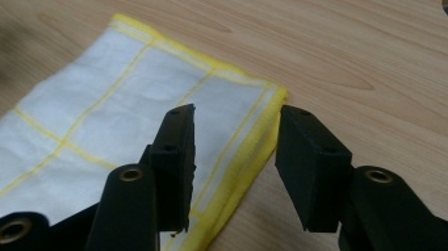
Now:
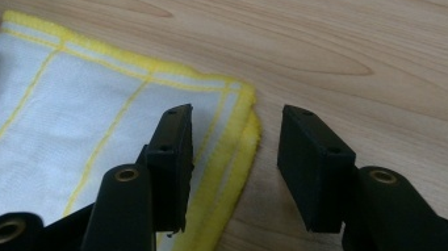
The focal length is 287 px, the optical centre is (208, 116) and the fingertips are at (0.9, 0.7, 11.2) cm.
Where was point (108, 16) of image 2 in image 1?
[183, 26]
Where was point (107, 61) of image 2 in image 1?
[183, 56]
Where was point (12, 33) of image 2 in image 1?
[119, 29]
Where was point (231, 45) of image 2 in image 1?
[273, 57]
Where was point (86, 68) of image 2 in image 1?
[169, 59]
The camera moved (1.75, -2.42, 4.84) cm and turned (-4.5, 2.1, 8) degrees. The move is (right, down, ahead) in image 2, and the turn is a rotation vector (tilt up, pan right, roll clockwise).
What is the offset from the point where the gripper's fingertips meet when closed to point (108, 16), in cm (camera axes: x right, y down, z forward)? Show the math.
Match in image 1: (183, 26)
Lens distortion: small
Without the rotation = (183, 26) rotated by (4.5, -2.1, -8) degrees = (157, 5)
Disparity in x = 157 − 108 = 49 px
Pixels from centre = 157 − 208 = -51 px
Depth = (focal length × move right − pixels from centre × move ahead) ÷ disparity = (287 × 1.75 − (-51) × 4.84) ÷ 49 = (502.25 − (-246.84)) ÷ 49 = 749.09 ÷ 49 = 15.3 cm
Right of the camera = (x − centre x) × depth ÷ focal length = (108 − 208) × 15.3 ÷ 287 = -5.3 cm
Down from the camera = (y − centre y) × depth ÷ focal length = (16 − 116) × 15.3 ÷ 287 = -5.3 cm
Offset = (right, down, depth) − fingertips = (-5.3, -5.3, 15.3) − (0.9, 0.7, 11.2) = (-6.2, -6.0, 4.1) cm
Between the fingers? no
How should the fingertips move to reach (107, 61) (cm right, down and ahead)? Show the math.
Match in image 1: (183, 56)
Lens distortion: small
Without the rotation = (183, 56) rotated by (4.5, -2.1, -8) degrees = (162, 37)
Disparity in x = 162 − 107 = 55 px
Pixels from centre = 162 − 208 = -46 px
Depth = (focal length × move right − pixels from centre × move ahead) ÷ disparity = (287 × 1.75 − (-46) × 4.84) ÷ 55 = (502.25 − (-222.64)) ÷ 55 = 724.89 ÷ 55 = 13.2 cm
Right of the camera = (x − centre x) × depth ÷ focal length = (107 − 208) × 13.2 ÷ 287 = -4.6 cm
Down from the camera = (y − centre y) × depth ÷ focal length = (61 − 116) × 13.2 ÷ 287 = -2.5 cm
Offset = (right, down, depth) − fingertips = (-4.6, -2.5, 13.2) − (0.9, 0.7, 11.2) = (-5.5, -3.2, 2.0) cm
Between the fingers? no
